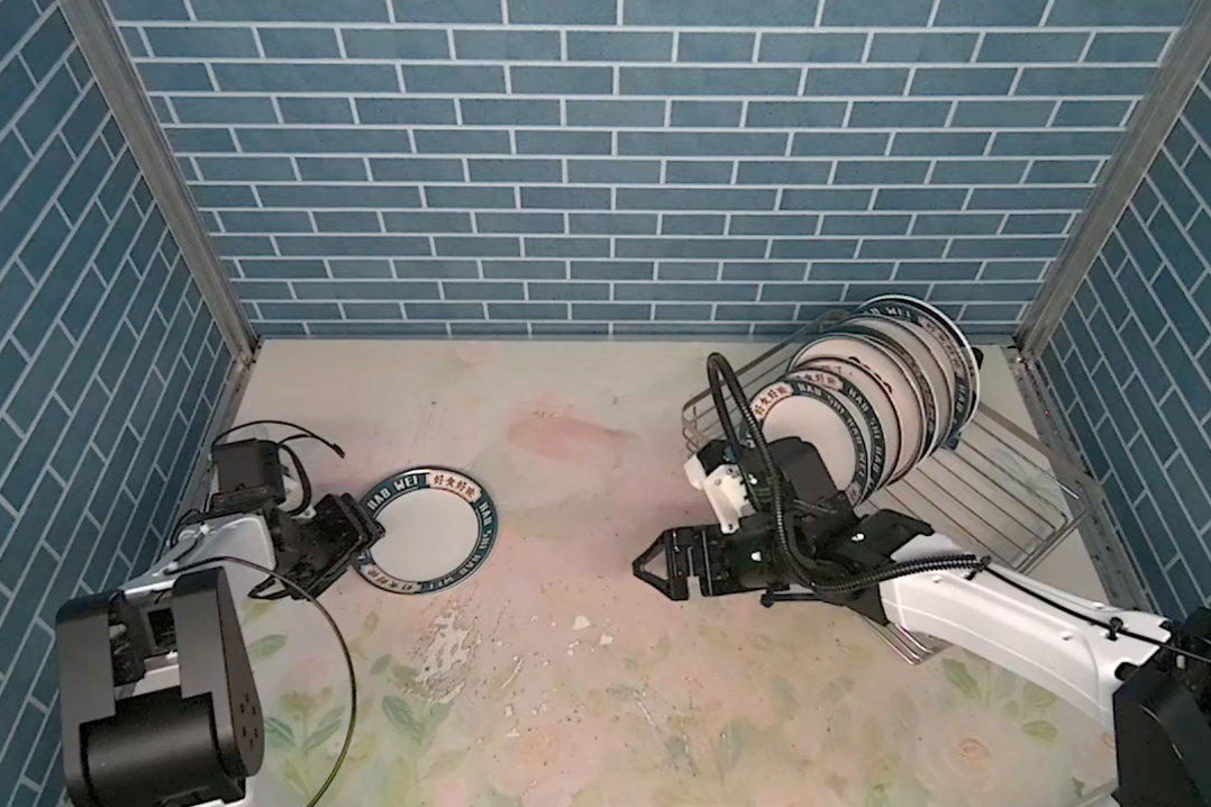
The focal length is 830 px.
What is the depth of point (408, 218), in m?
1.106
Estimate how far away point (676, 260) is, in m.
1.156
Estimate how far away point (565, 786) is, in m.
0.836
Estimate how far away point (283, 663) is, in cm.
92.4
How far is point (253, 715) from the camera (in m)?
0.517
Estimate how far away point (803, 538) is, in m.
0.679
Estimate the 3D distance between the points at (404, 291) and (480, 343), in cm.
13.2
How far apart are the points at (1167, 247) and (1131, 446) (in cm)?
24.8
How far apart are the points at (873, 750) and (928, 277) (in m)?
0.666
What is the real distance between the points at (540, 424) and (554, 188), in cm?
31.4
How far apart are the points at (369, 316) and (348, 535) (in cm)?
47.4
